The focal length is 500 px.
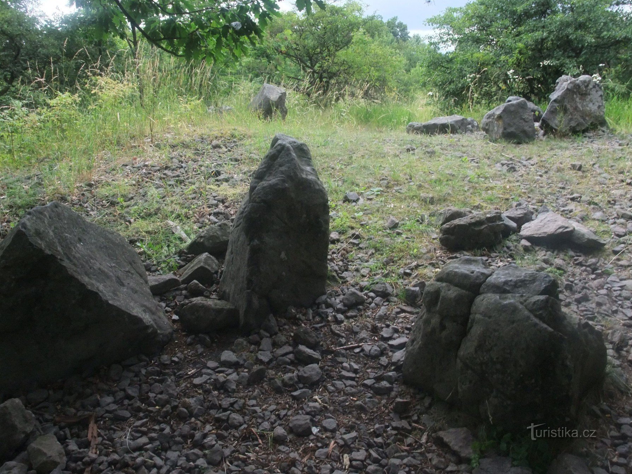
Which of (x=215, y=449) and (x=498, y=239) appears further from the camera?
(x=498, y=239)

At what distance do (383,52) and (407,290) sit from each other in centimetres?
1013

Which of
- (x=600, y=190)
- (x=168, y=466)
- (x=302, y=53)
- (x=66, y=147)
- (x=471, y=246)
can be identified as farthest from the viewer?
(x=302, y=53)

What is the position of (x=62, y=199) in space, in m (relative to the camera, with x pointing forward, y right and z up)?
(4.51, -2.33, 0.34)

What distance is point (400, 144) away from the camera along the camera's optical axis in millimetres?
6646

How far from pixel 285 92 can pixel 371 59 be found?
3.96m

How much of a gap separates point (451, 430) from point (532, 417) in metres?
0.35

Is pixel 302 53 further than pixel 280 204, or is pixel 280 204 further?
pixel 302 53

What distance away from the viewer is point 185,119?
688 cm

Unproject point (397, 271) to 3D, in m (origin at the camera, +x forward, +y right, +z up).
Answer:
(3.42, 0.56, -0.24)

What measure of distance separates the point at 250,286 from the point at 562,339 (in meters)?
1.60

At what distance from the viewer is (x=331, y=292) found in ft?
10.5

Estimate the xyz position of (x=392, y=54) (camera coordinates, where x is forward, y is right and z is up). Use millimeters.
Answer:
(13067, 2023, 4839)

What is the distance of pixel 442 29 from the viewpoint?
1111 centimetres

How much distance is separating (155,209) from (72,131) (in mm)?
2358

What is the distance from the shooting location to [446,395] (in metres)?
2.19

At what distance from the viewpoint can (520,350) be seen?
1872mm

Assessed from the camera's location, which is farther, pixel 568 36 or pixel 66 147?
pixel 568 36

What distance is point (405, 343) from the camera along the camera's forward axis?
2.69 meters

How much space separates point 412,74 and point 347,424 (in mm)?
15013

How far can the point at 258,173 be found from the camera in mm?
3100

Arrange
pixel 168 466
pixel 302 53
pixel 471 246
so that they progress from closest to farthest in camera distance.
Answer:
pixel 168 466 → pixel 471 246 → pixel 302 53

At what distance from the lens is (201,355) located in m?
2.66
